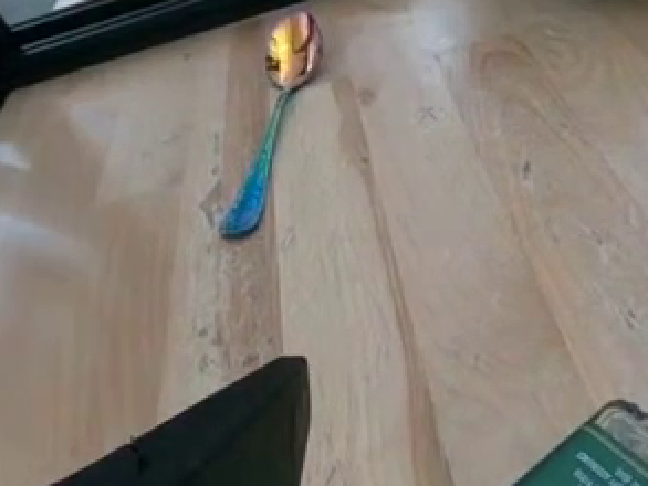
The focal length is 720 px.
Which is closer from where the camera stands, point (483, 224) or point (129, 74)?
point (483, 224)

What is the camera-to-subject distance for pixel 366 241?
0.951 ft

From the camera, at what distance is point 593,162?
282 millimetres

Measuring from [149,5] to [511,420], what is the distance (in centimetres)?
43.2

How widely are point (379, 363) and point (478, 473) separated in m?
0.06

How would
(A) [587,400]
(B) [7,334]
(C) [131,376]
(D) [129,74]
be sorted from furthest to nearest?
(D) [129,74] → (B) [7,334] → (C) [131,376] → (A) [587,400]

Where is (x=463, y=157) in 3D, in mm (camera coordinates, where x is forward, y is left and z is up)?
(312, -62, 38)

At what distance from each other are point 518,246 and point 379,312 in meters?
0.06

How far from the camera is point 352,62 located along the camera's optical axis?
1.345ft

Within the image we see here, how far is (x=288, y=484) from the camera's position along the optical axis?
0.315ft

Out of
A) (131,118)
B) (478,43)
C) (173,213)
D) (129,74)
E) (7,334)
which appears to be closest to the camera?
(7,334)

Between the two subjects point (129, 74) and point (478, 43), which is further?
point (129, 74)

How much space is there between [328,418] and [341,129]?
0.567 feet

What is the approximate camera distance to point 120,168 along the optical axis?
1.306 ft

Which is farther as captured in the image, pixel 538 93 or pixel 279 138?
pixel 279 138

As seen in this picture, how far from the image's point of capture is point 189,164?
37.9 cm

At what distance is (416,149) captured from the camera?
1.074ft

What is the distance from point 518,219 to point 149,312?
5.98 inches

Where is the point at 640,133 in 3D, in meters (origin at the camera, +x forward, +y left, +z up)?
(0.286, -0.133, 0.046)

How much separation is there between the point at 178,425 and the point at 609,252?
0.20 metres

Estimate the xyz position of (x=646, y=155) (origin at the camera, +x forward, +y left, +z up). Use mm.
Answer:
(275, -131, 36)

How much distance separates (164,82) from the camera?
1.527 ft

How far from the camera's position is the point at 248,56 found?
0.46 m
